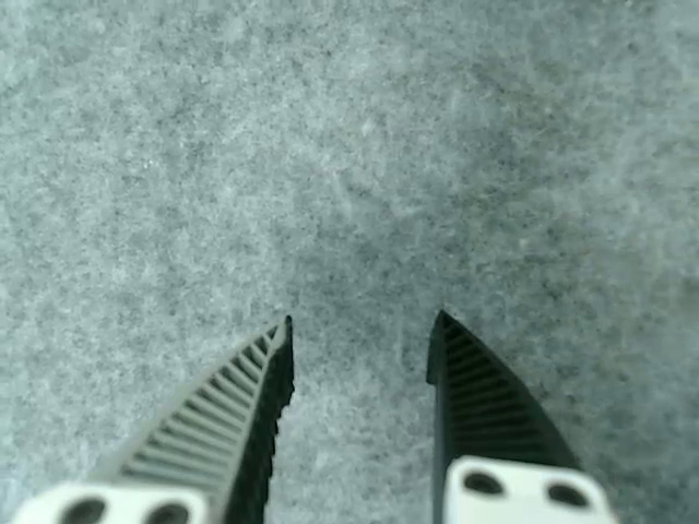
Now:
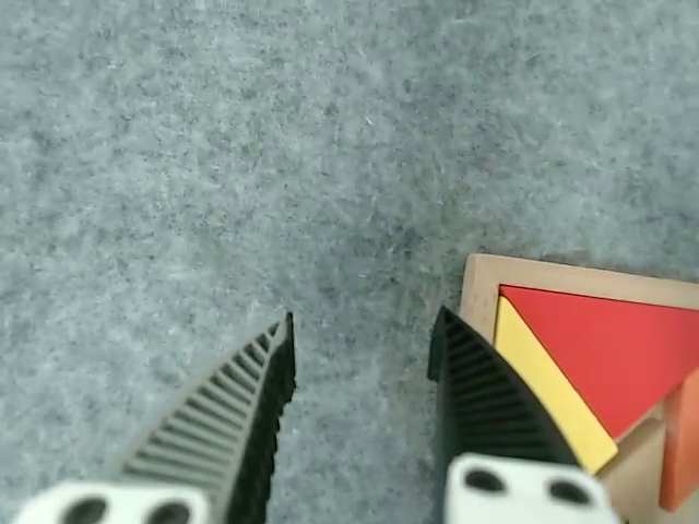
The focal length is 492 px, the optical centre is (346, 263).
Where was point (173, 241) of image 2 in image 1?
[318, 21]
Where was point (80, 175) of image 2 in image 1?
out of view
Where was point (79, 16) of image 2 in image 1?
out of view
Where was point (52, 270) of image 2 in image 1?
[183, 76]
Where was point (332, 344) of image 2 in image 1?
[537, 126]
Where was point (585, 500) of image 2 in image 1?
on the gripper
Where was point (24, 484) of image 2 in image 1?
[182, 332]
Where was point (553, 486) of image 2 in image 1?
on the gripper
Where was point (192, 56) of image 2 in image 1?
out of view
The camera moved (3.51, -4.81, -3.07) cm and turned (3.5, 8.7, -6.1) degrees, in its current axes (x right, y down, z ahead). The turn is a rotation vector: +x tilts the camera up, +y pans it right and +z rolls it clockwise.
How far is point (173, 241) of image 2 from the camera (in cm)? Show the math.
Match in image 1: (318, 21)
Lens distortion: small
Without the rotation = (318, 21) rotated by (-3.5, -8.7, 6.1) degrees = (268, 48)
Shift in y = 48 − 241 = -193 px
Pixels from centre = 48 − 263 = -215 px
Depth = (focal length × move down − pixels from centre × move ahead) / shift = (492 × (-4.81) − (-215) × (-3.07)) / (-193) = (-2366.52 − 660.05) / (-193) = -3026.57 / (-193) = 15.7 cm
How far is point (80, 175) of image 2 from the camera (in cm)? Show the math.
Match in image 1: out of view, so can't triangulate
Estimated depth ≈ 15.7 cm
